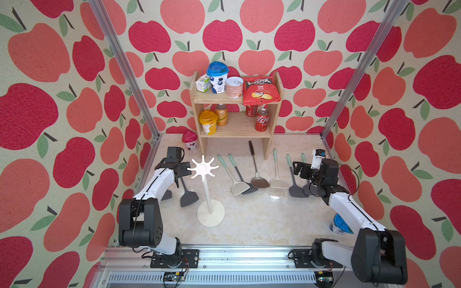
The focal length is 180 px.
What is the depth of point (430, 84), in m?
0.591
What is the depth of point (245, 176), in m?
1.032
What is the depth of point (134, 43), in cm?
83.2
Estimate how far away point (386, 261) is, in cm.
42.1
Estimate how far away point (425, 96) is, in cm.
61.1
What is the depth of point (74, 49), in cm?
60.4
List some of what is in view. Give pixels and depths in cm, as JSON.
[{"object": "grey turner green handle", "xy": [296, 192], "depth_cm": 92.5}, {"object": "red lid small cup", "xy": [190, 137], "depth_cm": 108.6}, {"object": "blue lid yogurt cup", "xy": [218, 71], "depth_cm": 75.0}, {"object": "pink tin can", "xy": [234, 84], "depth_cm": 74.5}, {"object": "red chips bag", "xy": [256, 91], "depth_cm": 76.0}, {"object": "orange soda can", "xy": [221, 109], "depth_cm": 90.3}]
